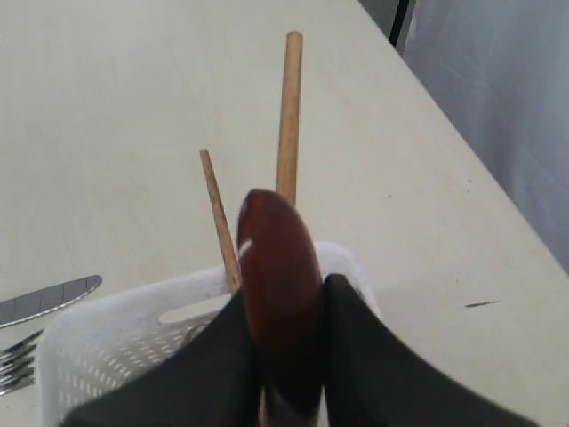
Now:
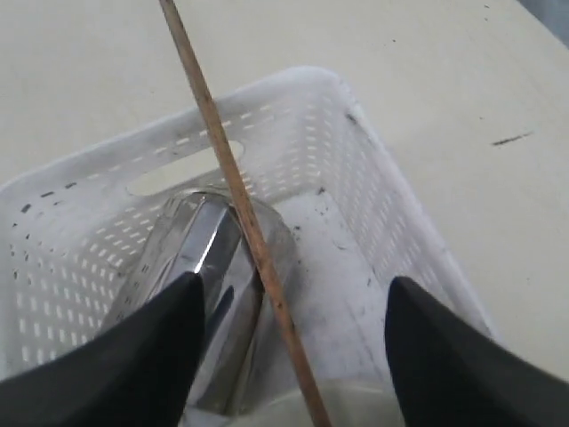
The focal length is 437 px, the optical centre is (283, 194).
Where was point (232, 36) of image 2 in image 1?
[252, 167]
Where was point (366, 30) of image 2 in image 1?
[367, 183]
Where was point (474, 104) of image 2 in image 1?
[451, 265]
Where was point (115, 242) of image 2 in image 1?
[130, 357]
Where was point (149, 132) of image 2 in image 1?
[193, 279]
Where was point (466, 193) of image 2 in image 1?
[440, 347]
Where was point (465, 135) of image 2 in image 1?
[442, 293]
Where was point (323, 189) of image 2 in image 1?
hidden
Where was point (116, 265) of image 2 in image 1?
[125, 376]
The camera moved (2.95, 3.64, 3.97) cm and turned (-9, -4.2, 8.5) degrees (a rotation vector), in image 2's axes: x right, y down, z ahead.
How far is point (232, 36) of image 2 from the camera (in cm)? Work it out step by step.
In image 1: (252, 167)
Lens distortion: small
Corrected for the turn = (252, 167) rotated by (9, 4.2, -8.5) degrees = (275, 100)
Disparity in y = 100 - 36 = 64 px
Pixels from centre = 100 - 194 = -94 px
Depth = (focal length · move down - pixels from centre · move ahead) / disparity = (437 · 3.64 - (-94) · 3.97) / 64 = (1590.68 - (-373.18)) / 64 = 1963.86 / 64 = 30.7 cm
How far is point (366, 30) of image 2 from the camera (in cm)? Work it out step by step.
In image 1: (367, 183)
Lens distortion: small
Corrected for the turn = (367, 183) rotated by (9, 4.2, -8.5) degrees = (395, 98)
Disparity in y = 98 - 30 = 68 px
Pixels from centre = 98 - 194 = -96 px
Depth = (focal length · move down - pixels from centre · move ahead) / disparity = (437 · 3.64 - (-96) · 3.97) / 68 = (1590.68 - (-381.12)) / 68 = 1971.8 / 68 = 29.0 cm
